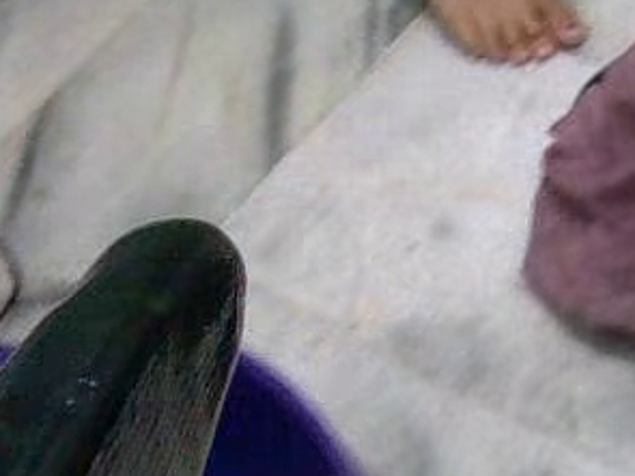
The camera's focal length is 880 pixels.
From where this photo was taken, how far away is pixel (261, 278)? Reply in plain English. Pixel (261, 278) sits about 0.737 meters away.
Which object has the greater depth, pixel (128, 3) or pixel (328, 216)? Reply in plain English. Pixel (128, 3) is further.
Which object lies further away from the lens, pixel (128, 76) or pixel (306, 268)? Reply in plain English. Pixel (128, 76) is further.
Find the depth of pixel (554, 352). Reply in plain English. 0.590 meters or so.
Could you work out the distance between pixel (420, 210) and pixel (261, 278)? Reply in plain English. About 0.146 meters apart.
How much distance separates the camera from pixel (420, 210)? Reply in plain English. Estimated at 0.699 meters.
